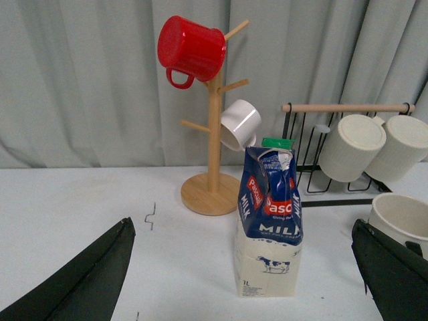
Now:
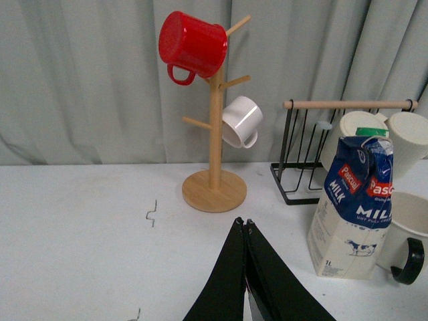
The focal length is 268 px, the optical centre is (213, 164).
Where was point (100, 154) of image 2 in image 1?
[99, 157]
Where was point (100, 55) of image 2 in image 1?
[99, 59]
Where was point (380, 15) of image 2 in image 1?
[376, 19]
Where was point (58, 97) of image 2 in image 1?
[57, 101]
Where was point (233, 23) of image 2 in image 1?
[231, 26]
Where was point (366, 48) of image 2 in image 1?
[363, 52]
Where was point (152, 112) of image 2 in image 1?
[151, 115]
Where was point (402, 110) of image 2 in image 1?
[399, 113]
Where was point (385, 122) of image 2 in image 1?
[383, 125]
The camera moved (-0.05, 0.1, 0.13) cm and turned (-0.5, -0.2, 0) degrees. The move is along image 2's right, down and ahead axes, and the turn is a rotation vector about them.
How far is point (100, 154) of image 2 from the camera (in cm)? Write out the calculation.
In image 1: (99, 157)
Lens distortion: small
Corrected for the turn = (99, 157) rotated by (0.5, 0.2, 0) degrees = (100, 155)
Disparity in y = 155 - 154 = 1 px, too small to triangulate
Estimated depth ~ 57.9 cm
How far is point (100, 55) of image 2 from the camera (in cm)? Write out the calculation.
In image 1: (99, 59)
Lens distortion: small
Corrected for the turn = (99, 59) rotated by (0.5, 0.2, 0) degrees = (100, 56)
Disparity in y = 56 - 55 = 1 px, too small to triangulate
Estimated depth ~ 44.7 cm
